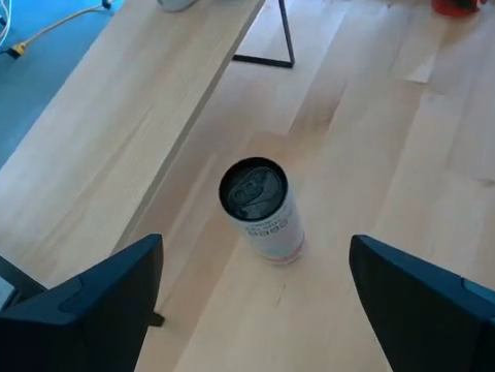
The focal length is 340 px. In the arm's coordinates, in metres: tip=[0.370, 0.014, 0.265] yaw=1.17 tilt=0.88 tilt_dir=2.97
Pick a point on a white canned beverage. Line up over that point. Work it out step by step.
White canned beverage: at (257, 197)
Where the gripper would land: (310, 332)
Offset right in the picture ≈ -0.020 m
Offset up in the picture ≈ 0.081 m
Picture right, in the arm's axes = (cos(yaw), sin(yaw)) = (cos(1.17), sin(1.17)) = (0.390, 0.921)
Picture up, in the arm's axes = (-sin(yaw), cos(yaw)) = (-0.921, 0.390)
Move = offset right * picture right + offset up * picture up = -0.020 * (0.390, 0.921) + 0.081 * (-0.921, 0.390) = (-0.082, 0.013) m
New position = tip + move = (0.370, 0.014) + (-0.082, 0.013) = (0.288, 0.027) m
Distance to move = sqrt((-0.082)^2 + 0.013^2) = 0.083 m
Lined up before the move (within 0.02 m)? 0.083 >= 0.02, so no
